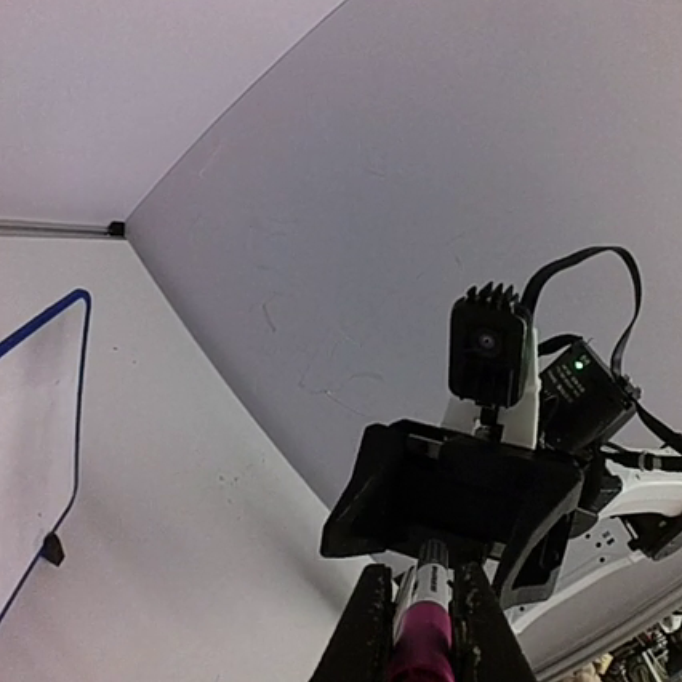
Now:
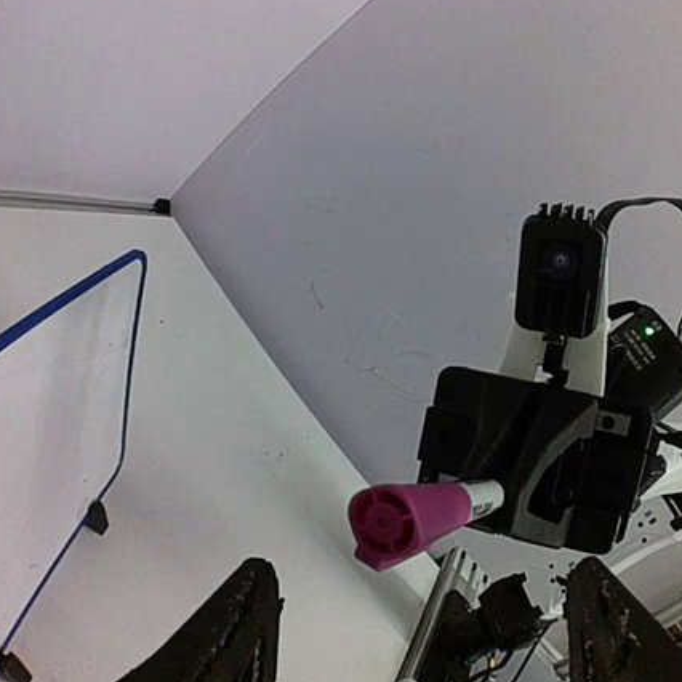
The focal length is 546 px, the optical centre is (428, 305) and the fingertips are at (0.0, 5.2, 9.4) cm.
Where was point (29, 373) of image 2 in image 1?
out of view
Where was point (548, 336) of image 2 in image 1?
[480, 403]
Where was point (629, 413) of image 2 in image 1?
[560, 460]
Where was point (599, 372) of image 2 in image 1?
[531, 425]
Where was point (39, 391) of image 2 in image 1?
out of view
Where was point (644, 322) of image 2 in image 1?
[574, 357]
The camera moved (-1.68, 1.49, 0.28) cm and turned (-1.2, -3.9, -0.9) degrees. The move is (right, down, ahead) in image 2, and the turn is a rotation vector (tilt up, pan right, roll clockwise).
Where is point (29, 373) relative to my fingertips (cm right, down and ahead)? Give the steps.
In image 1: out of view, so can't triangulate
Depth ≈ 22.5 cm
Right of the camera ≈ -20.3 cm
Down from the camera ≈ 3.5 cm
Offset = (right, down, depth) − fingertips = (-20.3, 3.5, 22.5) − (0.0, 5.2, 9.4) = (-20.3, -1.7, 13.1) cm
If I closed now, would that point be between the fingertips? no
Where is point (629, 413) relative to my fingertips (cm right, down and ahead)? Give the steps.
In image 1: (560, 460)
Lens distortion: too large to triangulate
Depth ≈ 22.9 cm
Right of the camera ≈ 9.0 cm
Down from the camera ≈ 4.8 cm
Offset = (right, down, depth) − fingertips = (9.0, 4.8, 22.9) − (0.0, 5.2, 9.4) = (9.0, -0.4, 13.5) cm
If I closed now, would that point be between the fingertips? no
